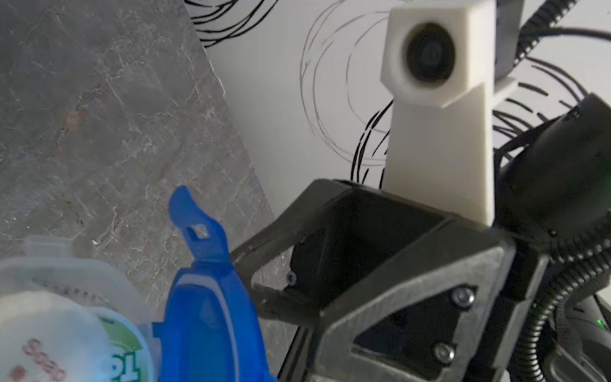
As far as I can tell, pixel (374, 231) is 0.185 m from the camera.
As far as I can tell, pixel (443, 103) is 0.164 m from the camera.
As far as I can tell, pixel (137, 318) is 0.141 m from the camera.
